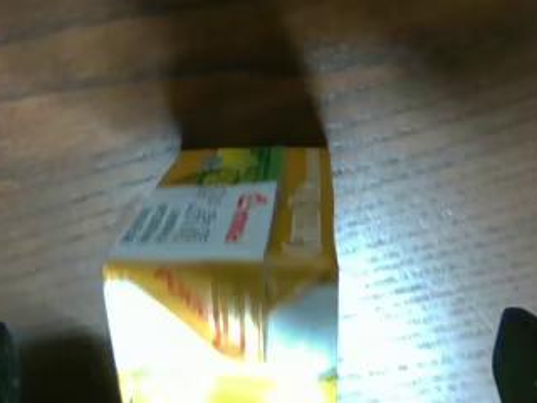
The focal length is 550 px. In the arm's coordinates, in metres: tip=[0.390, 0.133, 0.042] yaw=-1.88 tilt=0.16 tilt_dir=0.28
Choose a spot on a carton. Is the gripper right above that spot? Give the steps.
Carton: pixel (222, 271)
Spot straight below the gripper: (243, 365)
Gap right in the image ~ -0.003 m
Gap up in the image ~ 0.020 m
Image right, in the arm's axes = (cos(yaw), sin(yaw)) = (cos(-1.88), sin(-1.88)) = (-0.304, -0.953)
Image up, in the arm's axes = (-sin(yaw), cos(yaw)) = (0.953, -0.304)
Move = gap right * image right + gap up * image up = -0.003 * (-0.304, -0.953) + 0.020 * (0.953, -0.304) = (0.020, -0.003) m
New position = tip + move = (0.390, 0.133) + (0.020, -0.003) = (0.410, 0.130) m
Length of the move = sqrt(0.020**2 + (-0.003)**2) = 0.02022 m
Lined up (within 0.02 m)? 0.02022 >= 0.02, so no
